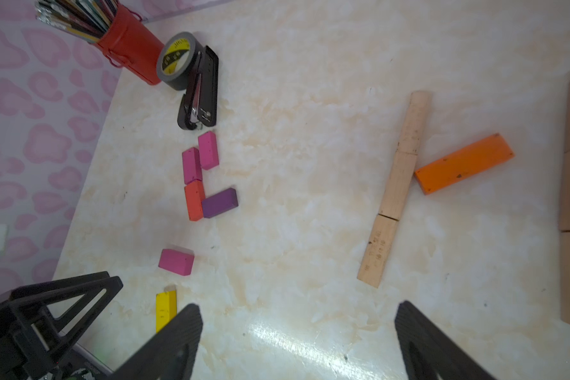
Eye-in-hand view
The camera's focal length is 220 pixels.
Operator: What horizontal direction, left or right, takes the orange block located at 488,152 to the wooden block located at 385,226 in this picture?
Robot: left
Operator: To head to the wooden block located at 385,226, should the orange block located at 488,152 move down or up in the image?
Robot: down
